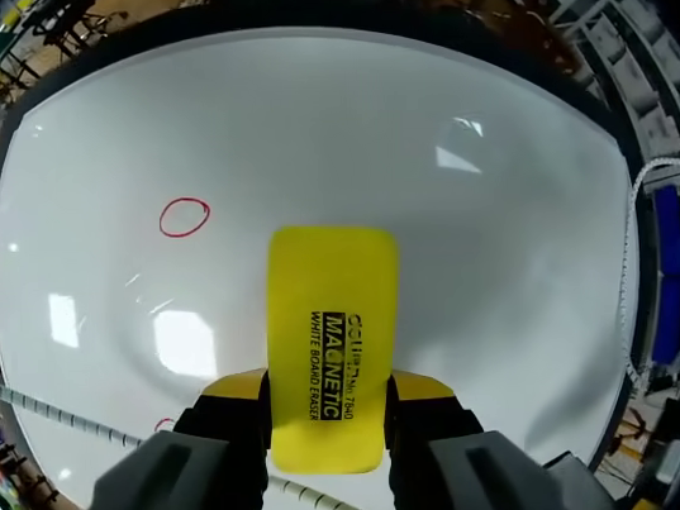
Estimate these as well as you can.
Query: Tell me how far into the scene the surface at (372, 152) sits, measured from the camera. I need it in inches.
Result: 6.0
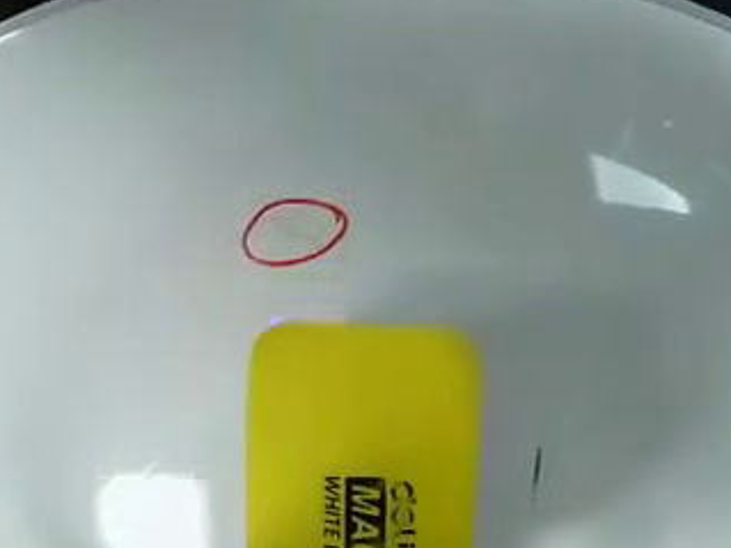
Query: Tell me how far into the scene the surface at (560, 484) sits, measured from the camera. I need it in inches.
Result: 5.6
